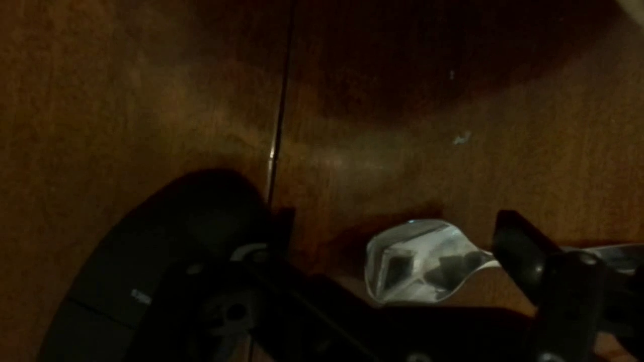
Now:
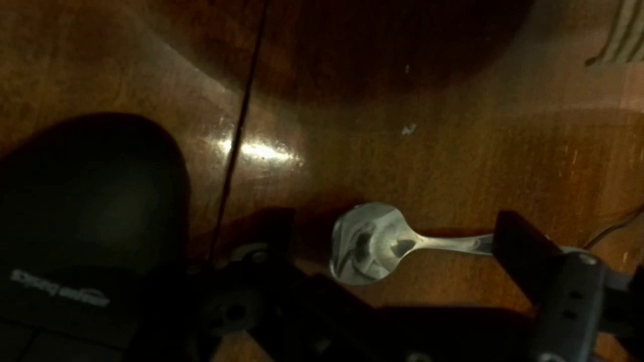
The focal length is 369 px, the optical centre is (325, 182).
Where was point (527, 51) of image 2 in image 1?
[629, 20]
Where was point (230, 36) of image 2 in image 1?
[258, 83]
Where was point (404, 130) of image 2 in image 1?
[456, 140]
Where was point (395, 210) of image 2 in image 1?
[450, 225]
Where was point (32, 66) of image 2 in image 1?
[111, 137]
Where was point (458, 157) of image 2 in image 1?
[535, 160]
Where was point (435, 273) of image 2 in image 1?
[520, 294]
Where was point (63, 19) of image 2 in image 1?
[129, 98]
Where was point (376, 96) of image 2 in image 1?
[416, 110]
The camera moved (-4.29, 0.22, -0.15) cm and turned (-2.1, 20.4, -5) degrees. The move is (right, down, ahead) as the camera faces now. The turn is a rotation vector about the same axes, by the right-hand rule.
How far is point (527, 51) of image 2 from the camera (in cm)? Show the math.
Match in image 1: (629, 20)
Lens distortion: small
Without the rotation = (629, 20) rotated by (2.1, -20.4, 5) degrees = (466, 54)
Disparity in x = 466 − 527 = -61 px
Pixels from centre = 466 − 325 = 141 px
Depth = (focal length × move right − pixels from centre × move ahead) ÷ disparity = (369 × (-4.29) − 141 × (-0.15)) ÷ (-61) = (-1583.01 − (-21.15)) ÷ (-61) = -1561.86 ÷ (-61) = 25.6 cm
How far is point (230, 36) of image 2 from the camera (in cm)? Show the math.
Match in image 1: (258, 83)
Lens distortion: small
Without the rotation = (258, 83) rotated by (2.1, -20.4, 5) degrees = (116, 41)
Disparity in x = 116 − 230 = -114 px
Pixels from centre = 116 − 325 = -209 px
Depth = (focal length × move right − pixels from centre × move ahead) ÷ disparity = (369 × (-4.29) − (-209) × (-0.15)) ÷ (-114) = (-1583.01 − 31.35) ÷ (-114) = -1614.36 ÷ (-114) = 14.2 cm
